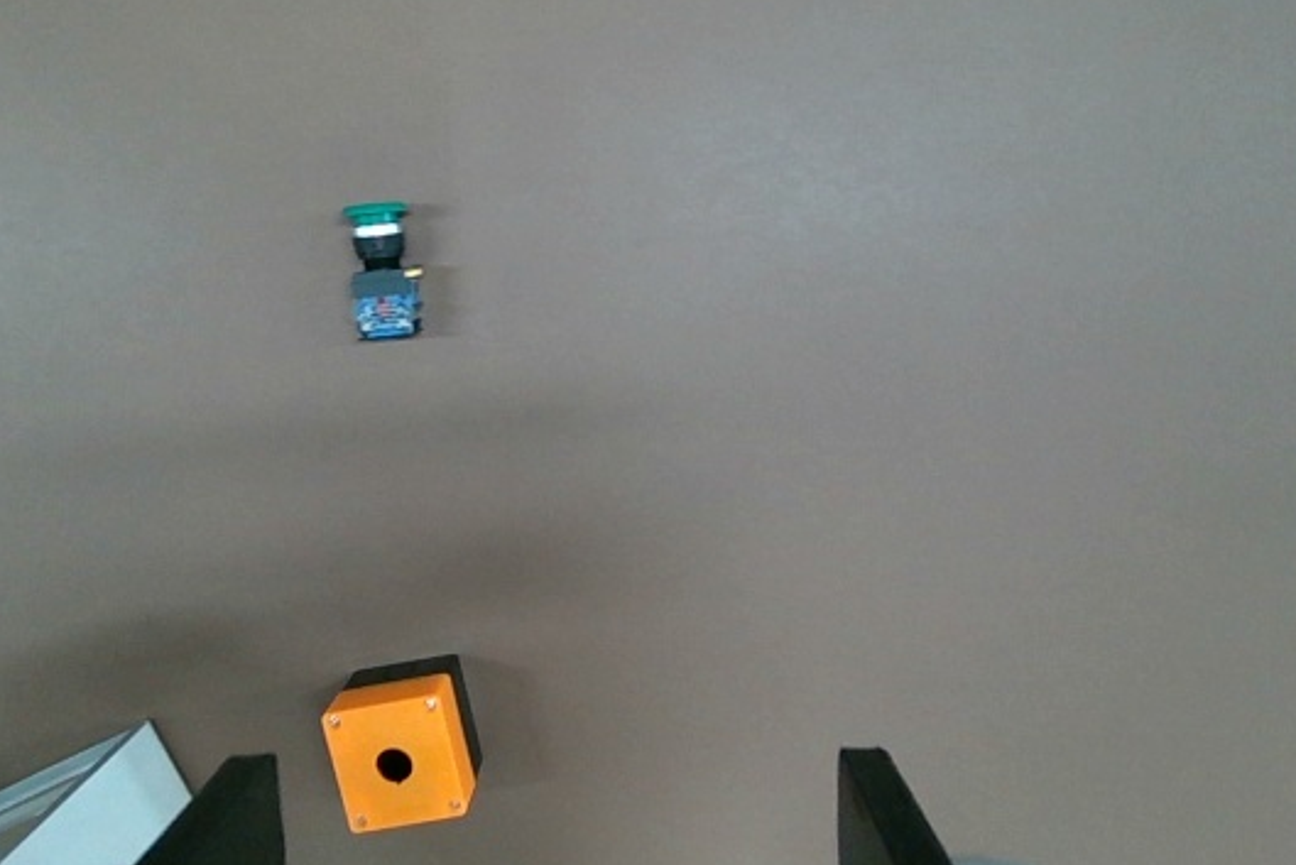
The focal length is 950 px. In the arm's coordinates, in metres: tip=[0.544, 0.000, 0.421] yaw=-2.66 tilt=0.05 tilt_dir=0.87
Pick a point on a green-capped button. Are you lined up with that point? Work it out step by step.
Green-capped button: pixel (378, 275)
Where the gripper would land: (632, 425)
Offset right in the image ≈ -0.144 m
Offset up in the image ≈ 0.093 m
Image right, in the arm's axes = (cos(yaw), sin(yaw)) = (cos(-2.66), sin(-2.66)) = (-0.886, -0.463)
Image up, in the arm's axes = (-sin(yaw), cos(yaw)) = (0.463, -0.886)
Move = offset right × image right + offset up × image up = -0.144 × (-0.886, -0.463) + 0.093 × (0.463, -0.886) = (0.171, -0.016) m
New position = tip + move = (0.544, 0.000) + (0.171, -0.016) = (0.715, -0.016) m
Distance to move = √(0.171² + (-0.016)²) = 0.172 m
Lined up (within 0.02 m)? 0.172 ≥ 0.02, so no
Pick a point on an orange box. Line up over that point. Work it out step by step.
Orange box: pixel (398, 751)
Where the gripper would land: (632, 425)
Offset right in the image ≈ -0.141 m
Offset up in the image ≈ -0.188 m
Image right, in the arm's axes = (cos(yaw), sin(yaw)) = (cos(-2.66), sin(-2.66)) = (-0.886, -0.463)
Image up, in the arm's axes = (-sin(yaw), cos(yaw)) = (0.463, -0.886)
Move = offset right × image right + offset up × image up = -0.141 × (-0.886, -0.463) + (-0.188) × (0.463, -0.886) = (0.038, 0.232) m
New position = tip + move = (0.544, 0.000) + (0.038, 0.232) = (0.582, 0.232) m
Distance to move = √(0.038² + 0.232²) = 0.235 m
Lined up already (within 0.02 m)? 0.235 ≥ 0.02, so no
